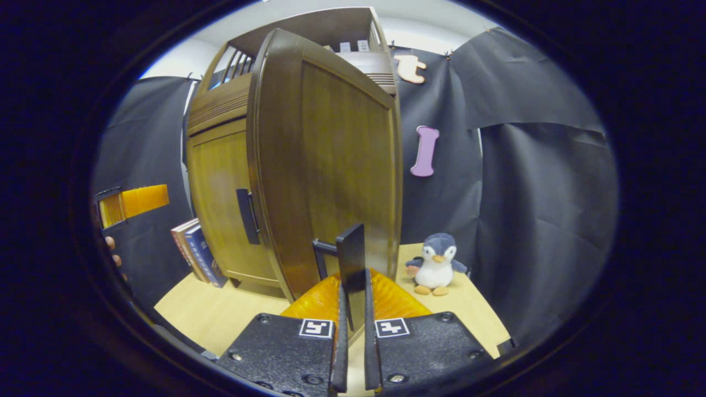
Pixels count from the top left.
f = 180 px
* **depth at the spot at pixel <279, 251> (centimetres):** 12.2
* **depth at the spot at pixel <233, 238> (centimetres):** 38.5
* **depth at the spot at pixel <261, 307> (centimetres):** 42.2
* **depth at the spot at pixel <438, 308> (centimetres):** 39.4
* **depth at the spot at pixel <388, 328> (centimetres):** 5.9
